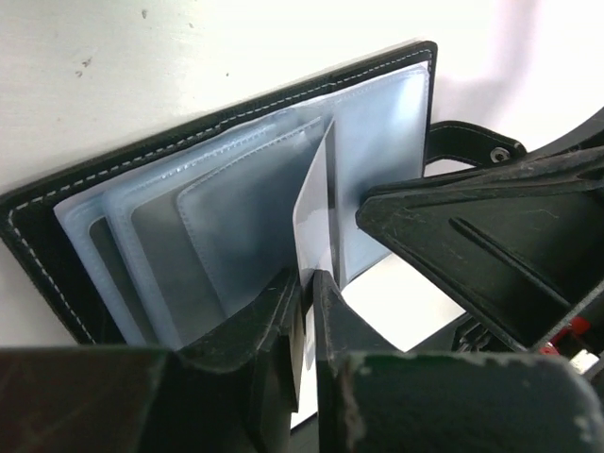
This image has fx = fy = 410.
[INFO] farthest of the spot at pixel (590, 178) and the spot at pixel (365, 143): the spot at pixel (365, 143)
[INFO] lens-to-spot at pixel (437, 217) distance: 15.0 centimeters
[INFO] depth of the spot at pixel (523, 128): 27.0 centimeters
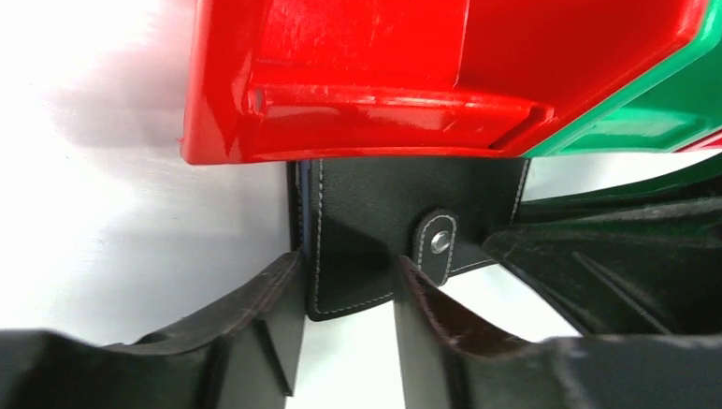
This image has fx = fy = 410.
[INFO] farthest of the spot at pixel (66, 181) and the spot at pixel (647, 273): the spot at pixel (647, 273)
[INFO] lens-to-spot at pixel (30, 109) distance: 10.2 centimeters
[INFO] depth of the spot at pixel (7, 215): 10.5 centimeters
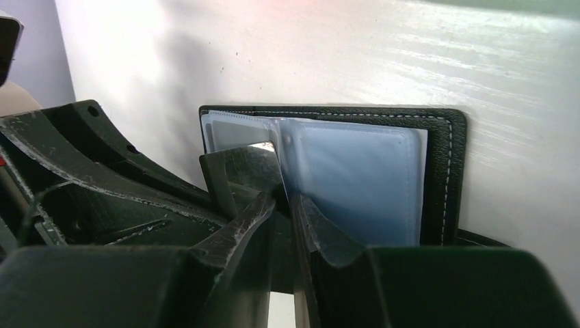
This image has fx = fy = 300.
[INFO] farthest of the spot at pixel (239, 289) and the spot at pixel (214, 109): the spot at pixel (214, 109)
[INFO] lens-to-spot at pixel (557, 244) distance: 8.4 centimeters
[INFO] depth of the spot at pixel (537, 278): 3.2 centimeters
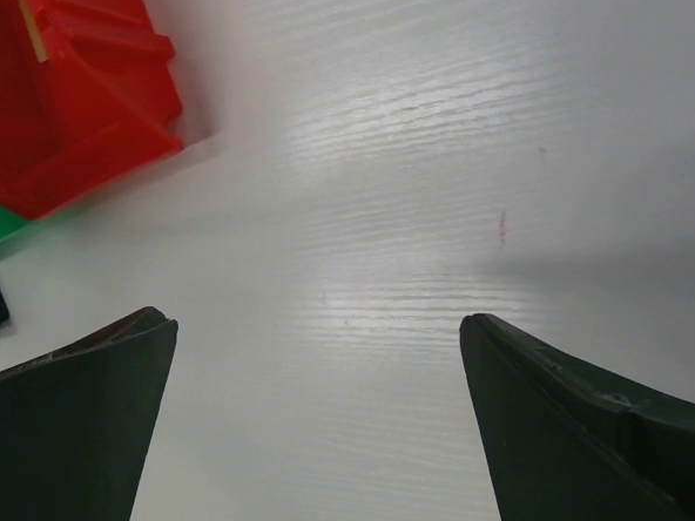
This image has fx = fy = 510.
[INFO] lens-to-spot at pixel (629, 201) distance: 20.2 centimeters
[INFO] depth of the spot at pixel (535, 404): 9.8 centimeters
